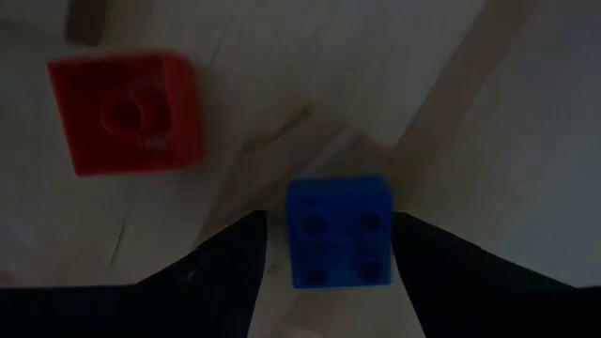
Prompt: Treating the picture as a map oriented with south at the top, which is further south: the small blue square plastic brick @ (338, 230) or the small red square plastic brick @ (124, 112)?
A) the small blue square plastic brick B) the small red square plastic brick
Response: B

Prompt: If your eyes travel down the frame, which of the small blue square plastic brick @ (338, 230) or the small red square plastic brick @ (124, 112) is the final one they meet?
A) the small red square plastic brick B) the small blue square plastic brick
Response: B

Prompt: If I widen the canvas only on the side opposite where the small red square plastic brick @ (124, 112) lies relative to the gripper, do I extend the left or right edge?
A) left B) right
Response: B

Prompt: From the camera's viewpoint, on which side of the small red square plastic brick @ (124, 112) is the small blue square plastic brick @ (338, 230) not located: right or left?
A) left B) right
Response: A

